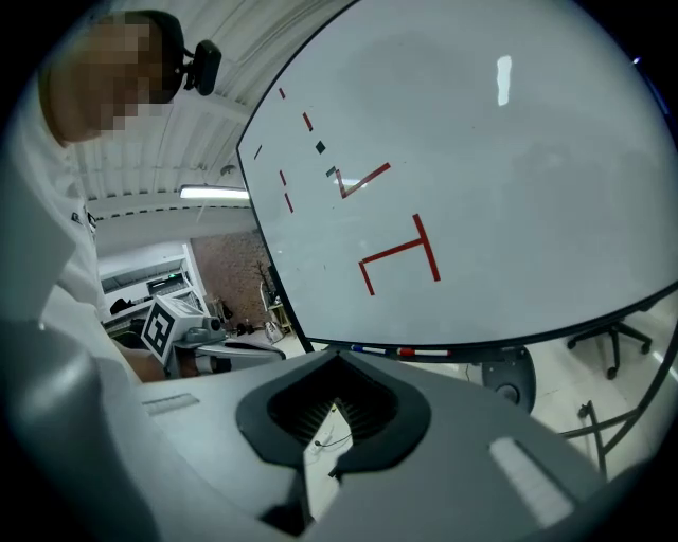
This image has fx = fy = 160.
Q1. Give the range difference of the point at <289, 166> relative to the point at <438, 299>.
[a] 27 centimetres
[b] 12 centimetres
[c] 18 centimetres
A1. [b]

Q2. Which lies at a shorter distance from the camera: the point at <203, 318> or the point at <292, 375>?
[a] the point at <203, 318>
[b] the point at <292, 375>
A2. [b]

Q3. What depth would a depth sensor at the camera report for the point at <397, 133>?
[a] 47 centimetres
[b] 10 centimetres
[c] 101 centimetres
[d] 22 centimetres
A3. [d]

Q4. Report the point-to-point distance between the point at <363, 270> and the point at <318, 182>.
[a] 47 centimetres
[b] 94 centimetres
[c] 23 centimetres
[d] 188 centimetres
A4. [c]

Q5. What's the camera depth reading for the point at <318, 182>?
[a] 20 centimetres
[b] 11 centimetres
[c] 35 centimetres
[d] 62 centimetres
A5. [c]

Q6. Tell me how far into the scene the point at <363, 270> sits, measured from the camera.
[a] 16 centimetres
[b] 35 centimetres
[c] 4 centimetres
[d] 8 centimetres
A6. [b]

